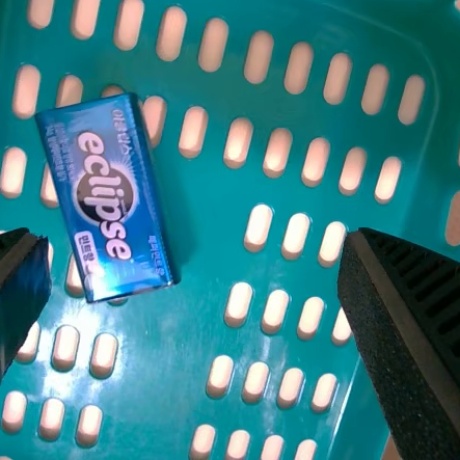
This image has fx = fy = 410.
Q: Considering only width, is the blue box at x=93, y=140 too wide to pass between fingers opened to 4 inches?
A. No
B. Yes
A: A
Q: Horizontal position check: is the teal basket at x=327, y=101 right or left of the blue box at x=93, y=140 in the image?
A. left
B. right
A: B
